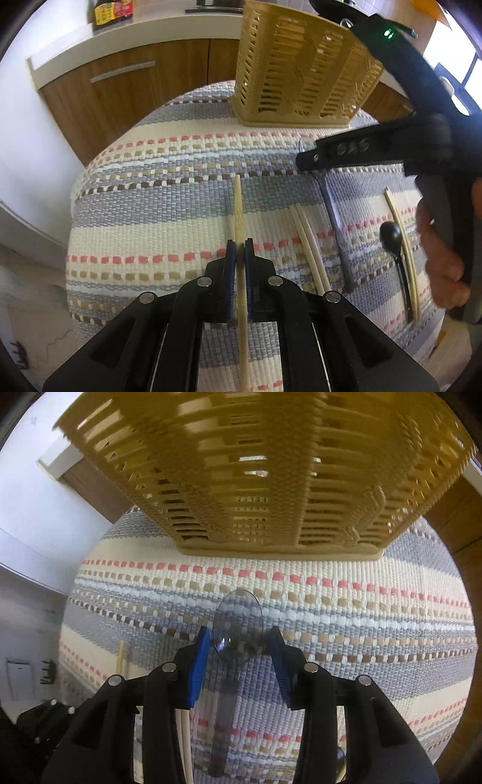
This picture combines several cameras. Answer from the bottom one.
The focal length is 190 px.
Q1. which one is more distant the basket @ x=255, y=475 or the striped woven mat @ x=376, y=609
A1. striped woven mat

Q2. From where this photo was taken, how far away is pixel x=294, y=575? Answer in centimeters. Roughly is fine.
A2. 13

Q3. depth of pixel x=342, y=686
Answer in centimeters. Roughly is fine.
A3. 7

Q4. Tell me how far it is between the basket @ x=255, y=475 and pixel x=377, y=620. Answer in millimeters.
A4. 132

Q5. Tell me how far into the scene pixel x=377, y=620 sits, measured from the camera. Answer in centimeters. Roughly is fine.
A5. 11

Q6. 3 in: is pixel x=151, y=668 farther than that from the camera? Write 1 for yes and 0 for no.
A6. 1

